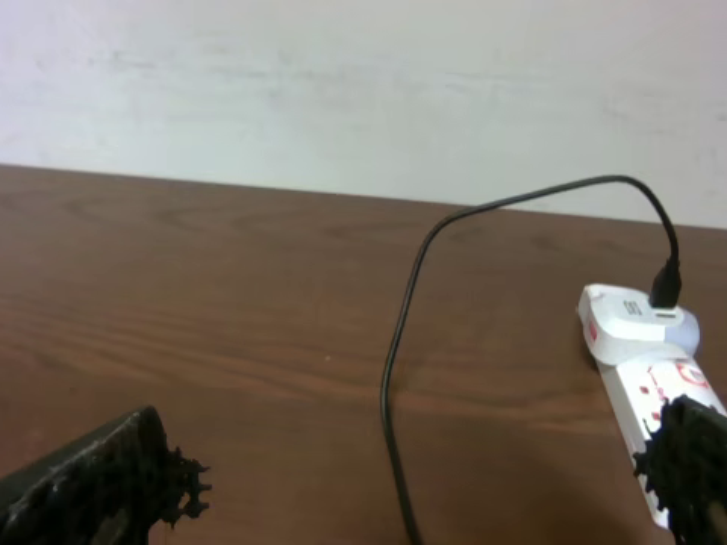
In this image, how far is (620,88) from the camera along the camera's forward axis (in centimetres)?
51.0

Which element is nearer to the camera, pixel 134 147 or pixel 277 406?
pixel 277 406

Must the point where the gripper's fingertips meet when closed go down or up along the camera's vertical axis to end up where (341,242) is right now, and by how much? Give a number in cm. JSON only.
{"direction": "up", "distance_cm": 6.5}

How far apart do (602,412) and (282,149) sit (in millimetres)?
469

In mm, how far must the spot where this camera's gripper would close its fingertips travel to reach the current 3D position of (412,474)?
203

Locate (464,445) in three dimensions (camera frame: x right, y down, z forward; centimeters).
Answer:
(6.2, 10.6, 29.5)

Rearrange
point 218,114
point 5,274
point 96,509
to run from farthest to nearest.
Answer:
point 218,114 > point 5,274 > point 96,509

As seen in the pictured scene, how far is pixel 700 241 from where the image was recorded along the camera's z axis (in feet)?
1.726

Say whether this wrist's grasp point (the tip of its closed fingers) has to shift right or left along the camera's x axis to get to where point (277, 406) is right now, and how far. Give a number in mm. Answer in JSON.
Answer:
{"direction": "left", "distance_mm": 63}

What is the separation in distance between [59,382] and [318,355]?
173mm

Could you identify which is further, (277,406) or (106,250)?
(106,250)

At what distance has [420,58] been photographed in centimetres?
53.5

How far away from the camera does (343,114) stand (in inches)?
22.93

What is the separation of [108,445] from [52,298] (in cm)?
41.2

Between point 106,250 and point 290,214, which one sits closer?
point 106,250

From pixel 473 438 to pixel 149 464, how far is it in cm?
24.4

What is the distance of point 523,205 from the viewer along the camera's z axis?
0.594 meters

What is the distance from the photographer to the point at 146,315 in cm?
41.0

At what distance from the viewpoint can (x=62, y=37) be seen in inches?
23.55

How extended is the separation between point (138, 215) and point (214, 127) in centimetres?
14.1

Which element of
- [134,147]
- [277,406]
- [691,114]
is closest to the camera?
[277,406]

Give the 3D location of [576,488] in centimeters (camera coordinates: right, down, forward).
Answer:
(12.1, 12.3, 26.9)

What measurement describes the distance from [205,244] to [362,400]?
0.269 m

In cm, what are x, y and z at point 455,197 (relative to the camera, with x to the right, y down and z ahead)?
(11.5, -9.4, 60.8)

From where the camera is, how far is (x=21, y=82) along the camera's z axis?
637 mm

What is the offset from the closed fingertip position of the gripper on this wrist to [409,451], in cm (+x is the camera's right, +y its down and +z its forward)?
(2.0, 7.3, 19.9)

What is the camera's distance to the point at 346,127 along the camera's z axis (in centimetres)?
59.0
